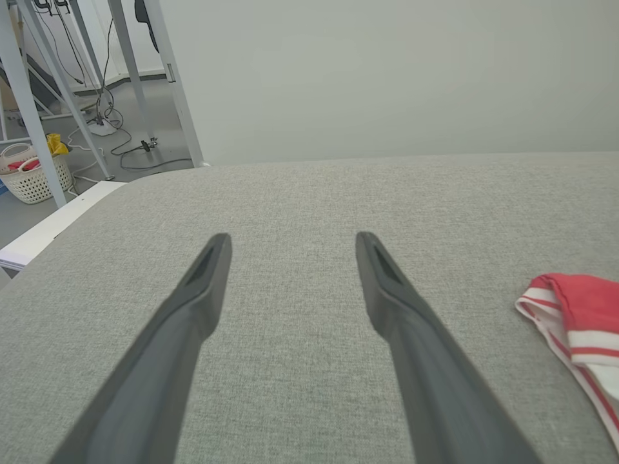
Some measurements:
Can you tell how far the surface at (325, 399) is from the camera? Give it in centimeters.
Roughly 17.7 centimeters.
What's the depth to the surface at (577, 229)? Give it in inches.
Roughly 10.3 inches.
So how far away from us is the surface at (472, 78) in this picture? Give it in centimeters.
Roughly 53.3 centimeters.
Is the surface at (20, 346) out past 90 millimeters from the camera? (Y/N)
Y.
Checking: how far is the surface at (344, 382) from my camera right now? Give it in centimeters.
Roughly 18.3 centimeters.
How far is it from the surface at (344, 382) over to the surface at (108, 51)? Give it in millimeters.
Roughly 3024 millimeters.
